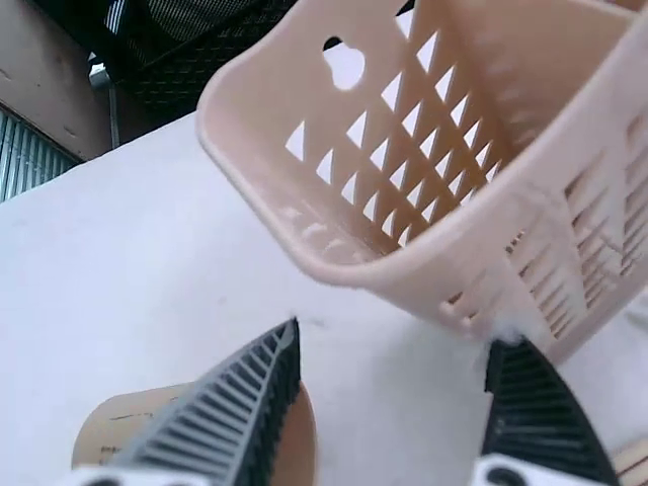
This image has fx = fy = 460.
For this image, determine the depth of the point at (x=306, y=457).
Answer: approx. 20.9 centimeters
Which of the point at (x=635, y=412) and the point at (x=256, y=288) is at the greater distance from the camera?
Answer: the point at (x=256, y=288)
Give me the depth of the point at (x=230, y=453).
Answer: approx. 8.4 centimeters
